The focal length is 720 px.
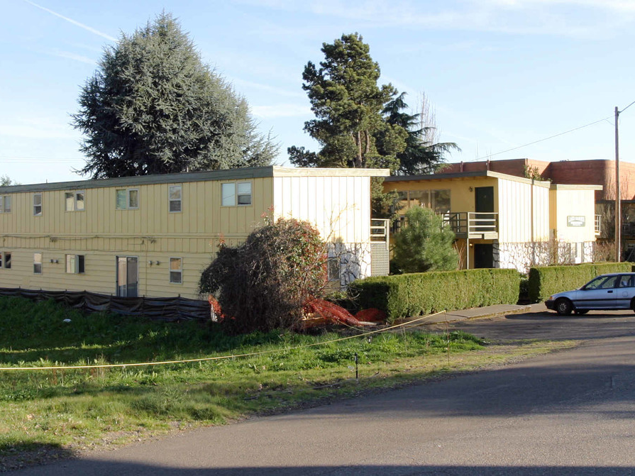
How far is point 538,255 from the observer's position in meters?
38.9

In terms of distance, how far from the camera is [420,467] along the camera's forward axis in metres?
7.46

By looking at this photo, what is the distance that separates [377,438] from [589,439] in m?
2.40

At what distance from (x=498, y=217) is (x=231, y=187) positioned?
53.0 ft

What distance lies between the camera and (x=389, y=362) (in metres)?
15.4

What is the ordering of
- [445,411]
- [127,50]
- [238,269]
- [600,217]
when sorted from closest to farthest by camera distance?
[445,411]
[238,269]
[127,50]
[600,217]

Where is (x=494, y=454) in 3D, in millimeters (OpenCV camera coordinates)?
(1891, 2330, 7926)

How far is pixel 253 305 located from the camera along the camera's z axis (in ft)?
65.1

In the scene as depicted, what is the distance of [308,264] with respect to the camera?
20.2 meters

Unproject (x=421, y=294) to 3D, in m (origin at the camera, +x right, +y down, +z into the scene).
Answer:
(3.38, 1.83, 23.80)

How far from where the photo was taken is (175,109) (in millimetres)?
43599

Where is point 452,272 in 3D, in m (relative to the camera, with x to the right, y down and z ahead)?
(4.67, 1.21, 25.54)

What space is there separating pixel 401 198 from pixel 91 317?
763 inches

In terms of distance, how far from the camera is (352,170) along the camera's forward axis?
25.6 meters

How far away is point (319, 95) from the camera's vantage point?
150 feet

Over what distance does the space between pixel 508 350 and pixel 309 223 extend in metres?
6.89

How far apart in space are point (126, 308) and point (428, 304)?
10802 millimetres

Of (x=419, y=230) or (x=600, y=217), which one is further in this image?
(x=600, y=217)

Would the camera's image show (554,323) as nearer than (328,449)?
No

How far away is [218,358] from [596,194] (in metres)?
52.1

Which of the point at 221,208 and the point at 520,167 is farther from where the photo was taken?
the point at 520,167

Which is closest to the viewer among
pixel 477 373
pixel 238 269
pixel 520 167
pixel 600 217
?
pixel 477 373

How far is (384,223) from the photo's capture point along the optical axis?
31.3 meters
